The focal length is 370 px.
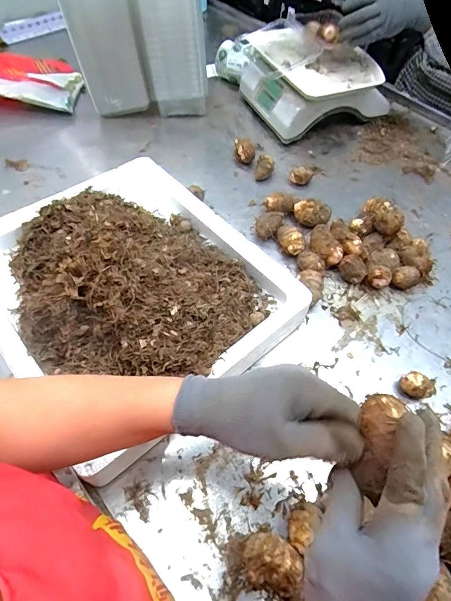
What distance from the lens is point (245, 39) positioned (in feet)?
2.779

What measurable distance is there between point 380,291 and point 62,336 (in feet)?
1.645

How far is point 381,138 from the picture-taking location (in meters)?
0.879

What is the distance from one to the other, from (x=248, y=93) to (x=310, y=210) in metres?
0.447

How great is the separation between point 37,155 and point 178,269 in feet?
1.779

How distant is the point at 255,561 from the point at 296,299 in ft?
1.054

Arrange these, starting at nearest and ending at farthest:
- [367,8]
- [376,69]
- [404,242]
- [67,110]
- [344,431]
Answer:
[344,431], [404,242], [367,8], [376,69], [67,110]

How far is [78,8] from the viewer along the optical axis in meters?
0.750

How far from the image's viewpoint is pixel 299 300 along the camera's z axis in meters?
0.537

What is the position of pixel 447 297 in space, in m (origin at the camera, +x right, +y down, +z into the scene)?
(0.379, -0.006, 0.632)

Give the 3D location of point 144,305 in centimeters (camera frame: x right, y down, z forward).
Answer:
(-10.3, 0.6, 47.3)

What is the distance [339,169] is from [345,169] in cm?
1.2

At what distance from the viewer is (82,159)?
0.816m

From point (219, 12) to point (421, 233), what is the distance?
121.2 cm

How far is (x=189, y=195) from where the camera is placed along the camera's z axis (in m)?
0.693

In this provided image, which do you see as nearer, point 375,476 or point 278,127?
point 375,476

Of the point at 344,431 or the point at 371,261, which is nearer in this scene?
the point at 344,431

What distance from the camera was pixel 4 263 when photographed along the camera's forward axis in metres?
0.620

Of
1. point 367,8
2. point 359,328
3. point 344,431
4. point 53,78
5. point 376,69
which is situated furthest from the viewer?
point 53,78

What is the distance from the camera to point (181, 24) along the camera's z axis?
76.7 cm

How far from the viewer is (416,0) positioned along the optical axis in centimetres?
69.5

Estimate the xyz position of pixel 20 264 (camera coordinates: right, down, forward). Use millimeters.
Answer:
(-309, -54, 556)

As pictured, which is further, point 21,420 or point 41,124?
point 41,124
